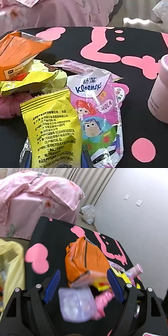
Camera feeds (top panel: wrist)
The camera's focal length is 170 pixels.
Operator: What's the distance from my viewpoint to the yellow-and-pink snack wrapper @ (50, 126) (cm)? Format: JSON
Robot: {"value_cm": 11.0}
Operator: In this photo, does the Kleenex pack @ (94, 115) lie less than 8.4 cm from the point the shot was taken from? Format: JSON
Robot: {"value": false}
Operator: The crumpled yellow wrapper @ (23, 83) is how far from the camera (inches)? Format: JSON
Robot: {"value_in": 7.4}
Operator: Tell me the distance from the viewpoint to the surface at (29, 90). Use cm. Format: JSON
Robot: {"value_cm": 19.7}
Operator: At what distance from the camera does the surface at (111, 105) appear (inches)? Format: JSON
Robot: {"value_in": 7.1}
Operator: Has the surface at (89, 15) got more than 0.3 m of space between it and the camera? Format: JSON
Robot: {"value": true}
